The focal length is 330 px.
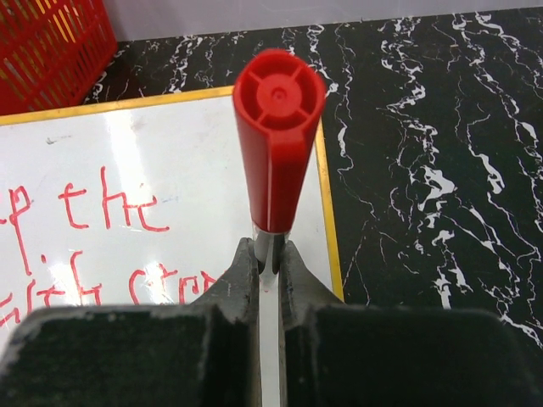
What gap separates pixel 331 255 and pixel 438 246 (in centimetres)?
14.0

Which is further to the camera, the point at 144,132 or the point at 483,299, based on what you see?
the point at 483,299

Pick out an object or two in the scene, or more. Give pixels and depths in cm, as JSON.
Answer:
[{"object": "board", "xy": [187, 153], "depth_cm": 19.9}, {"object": "red marker", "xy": [278, 136], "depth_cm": 4.7}]

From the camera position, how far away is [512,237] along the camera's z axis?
27.9cm

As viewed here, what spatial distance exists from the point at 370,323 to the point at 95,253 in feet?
0.679

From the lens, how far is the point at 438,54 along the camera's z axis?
458mm

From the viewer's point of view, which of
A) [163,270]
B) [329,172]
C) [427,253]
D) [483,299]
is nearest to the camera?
[163,270]

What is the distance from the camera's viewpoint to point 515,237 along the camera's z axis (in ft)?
0.914

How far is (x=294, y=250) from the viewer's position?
5.23 inches

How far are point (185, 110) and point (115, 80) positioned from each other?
1.293 ft

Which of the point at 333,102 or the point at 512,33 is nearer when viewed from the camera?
the point at 333,102

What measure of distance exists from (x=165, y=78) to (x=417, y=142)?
372 mm

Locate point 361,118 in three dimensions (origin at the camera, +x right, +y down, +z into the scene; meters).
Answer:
(0.103, -0.106, 0.394)

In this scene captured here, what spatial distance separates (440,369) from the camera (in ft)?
0.100

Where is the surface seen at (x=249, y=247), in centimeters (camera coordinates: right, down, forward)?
(-1.1, 1.6, 13.7)

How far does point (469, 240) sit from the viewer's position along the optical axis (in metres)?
0.282

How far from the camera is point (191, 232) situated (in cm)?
19.7

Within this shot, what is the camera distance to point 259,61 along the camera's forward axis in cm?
4.5
